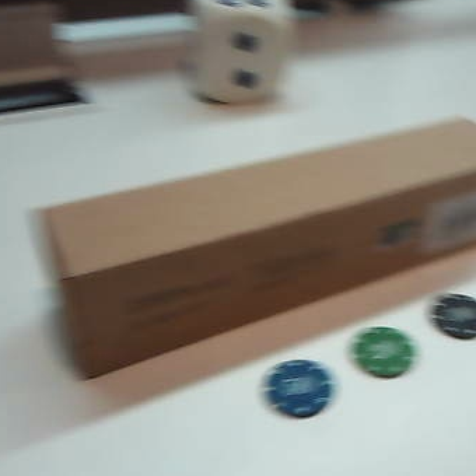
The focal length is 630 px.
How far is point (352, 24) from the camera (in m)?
0.742
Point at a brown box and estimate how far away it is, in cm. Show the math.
Position in the image: (280, 237)
Edges: (272, 160), (309, 301)
Apparent size = sqrt((309 - 272)^2 + (301 - 160)^2) = 146 px
Physical size: about 8.7 cm
Distance = focal length * physical size / apparent size = 630 * 8.7 / 146 = 37.5 cm
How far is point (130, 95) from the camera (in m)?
0.570
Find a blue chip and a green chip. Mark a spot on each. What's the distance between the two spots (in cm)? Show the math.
Blue chip: at (300, 385), depth: about 34.2 cm
Green chip: at (384, 349), depth: about 36.8 cm
Difference across the image: about 5.1 cm
Depth difference = 36.8 - 34.2 = 2.6 cm
Straight-line distance = sqrt(difference across the image^2 + depth difference^2) = sqrt(5.1^2 + 2.6^2) = 5.7 cm
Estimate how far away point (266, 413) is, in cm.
32.9
